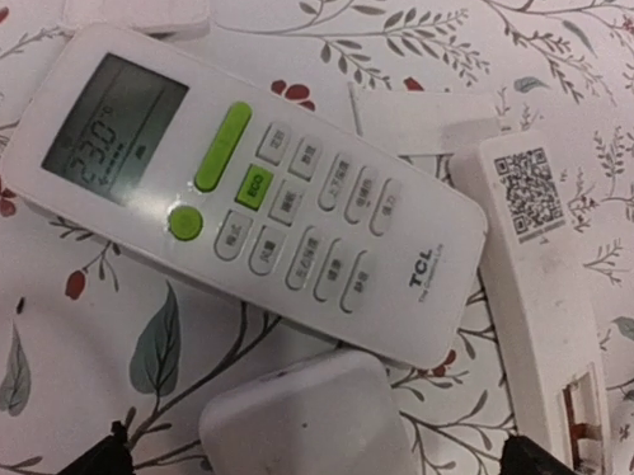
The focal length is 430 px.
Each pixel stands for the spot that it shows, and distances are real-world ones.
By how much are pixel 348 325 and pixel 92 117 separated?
0.09m

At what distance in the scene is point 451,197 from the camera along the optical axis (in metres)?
0.13

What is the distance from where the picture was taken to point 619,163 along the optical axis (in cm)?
18.1

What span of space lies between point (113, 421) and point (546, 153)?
16.4cm

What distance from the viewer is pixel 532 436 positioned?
13.3 centimetres

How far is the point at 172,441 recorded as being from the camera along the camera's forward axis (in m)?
0.11

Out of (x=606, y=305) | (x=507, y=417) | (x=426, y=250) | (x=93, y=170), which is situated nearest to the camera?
(x=93, y=170)

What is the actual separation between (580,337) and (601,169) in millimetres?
91

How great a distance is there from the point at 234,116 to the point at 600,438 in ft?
0.58

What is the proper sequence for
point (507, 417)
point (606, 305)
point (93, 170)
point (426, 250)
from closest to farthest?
point (93, 170) → point (426, 250) → point (507, 417) → point (606, 305)

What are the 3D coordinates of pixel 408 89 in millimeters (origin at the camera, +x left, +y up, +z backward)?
(-33, 53, -147)

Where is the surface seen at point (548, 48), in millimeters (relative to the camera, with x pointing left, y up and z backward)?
(-110, 91, -174)

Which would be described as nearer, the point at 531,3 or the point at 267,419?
the point at 267,419

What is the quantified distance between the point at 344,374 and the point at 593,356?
98mm

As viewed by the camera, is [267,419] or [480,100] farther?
[480,100]

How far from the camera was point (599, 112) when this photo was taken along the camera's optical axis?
0.592 ft

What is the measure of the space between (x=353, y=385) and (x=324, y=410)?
1.0 centimetres

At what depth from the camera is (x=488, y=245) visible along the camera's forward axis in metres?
0.14

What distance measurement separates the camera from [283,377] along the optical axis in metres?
0.11

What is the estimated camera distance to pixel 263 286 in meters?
0.11

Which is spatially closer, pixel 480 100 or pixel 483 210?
pixel 483 210

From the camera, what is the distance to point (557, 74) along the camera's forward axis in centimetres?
17.4

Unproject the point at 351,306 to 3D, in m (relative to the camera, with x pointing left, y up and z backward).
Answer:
(-0.009, -0.018, -0.114)
